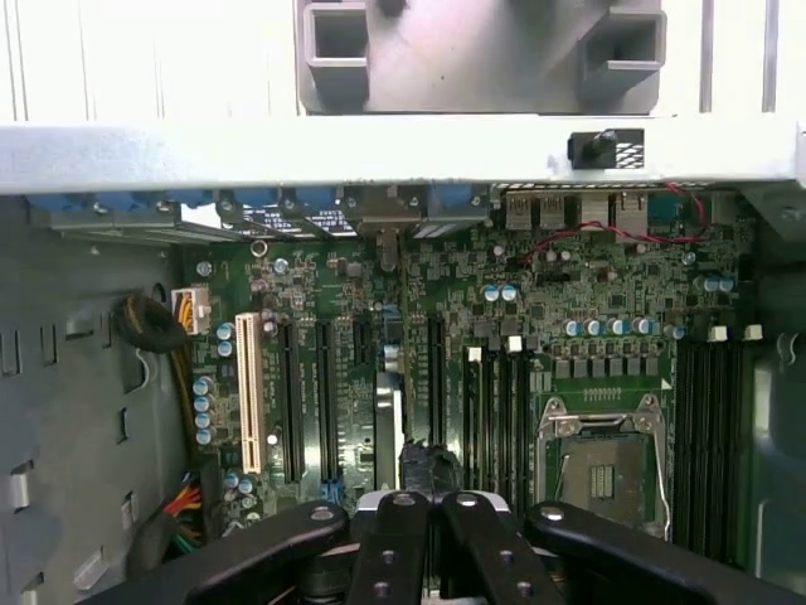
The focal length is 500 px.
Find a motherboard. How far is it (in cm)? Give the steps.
Location: (516, 339)
Edge pixels: (193, 353), (676, 366)
Size in the image = sqrt((676 - 193)^2 + (366 - 353)^2) = 483 px
Physical size ≈ 27.3 cm
Distance from the camera = focal length * physical size / size in the image = 500 * 27.3 / 483 = 28.3 cm
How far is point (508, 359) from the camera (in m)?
0.274
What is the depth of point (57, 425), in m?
0.172
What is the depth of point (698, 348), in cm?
27.6
